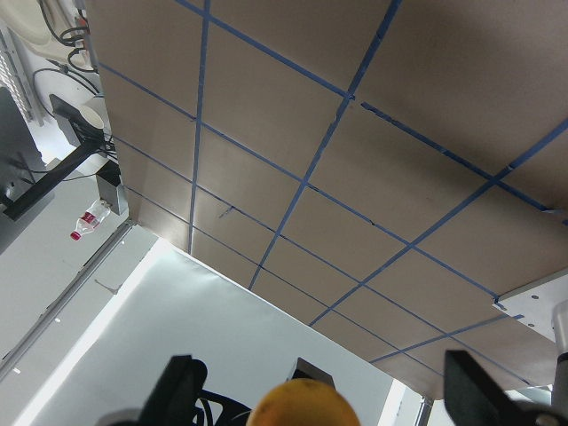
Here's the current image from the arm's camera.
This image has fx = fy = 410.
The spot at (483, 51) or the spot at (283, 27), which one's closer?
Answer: In the depth comparison of the spot at (283, 27) and the spot at (483, 51), the closer one is the spot at (483, 51).
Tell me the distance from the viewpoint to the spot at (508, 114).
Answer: In this image, the depth of the spot at (508, 114) is roughly 49.3 centimetres.
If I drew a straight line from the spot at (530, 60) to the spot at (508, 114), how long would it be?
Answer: Measured in 3D, the distance from the spot at (530, 60) to the spot at (508, 114) is 7.3 centimetres.
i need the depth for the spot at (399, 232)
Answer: Looking through the camera, the spot at (399, 232) is about 76.5 centimetres away.
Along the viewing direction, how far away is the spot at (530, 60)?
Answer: Relative to the camera, the spot at (530, 60) sits at a depth of 43.5 centimetres.
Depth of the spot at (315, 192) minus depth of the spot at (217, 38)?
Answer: The distance from the camera to the spot at (315, 192) exceeds that to the spot at (217, 38) by 18.2 centimetres.
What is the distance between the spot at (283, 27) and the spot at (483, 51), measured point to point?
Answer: Measured point to point, the spot at (283, 27) and the spot at (483, 51) are 25.0 centimetres apart.
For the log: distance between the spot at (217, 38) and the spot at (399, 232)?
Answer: A string stretched from the spot at (217, 38) to the spot at (399, 232) would measure 45.6 centimetres.
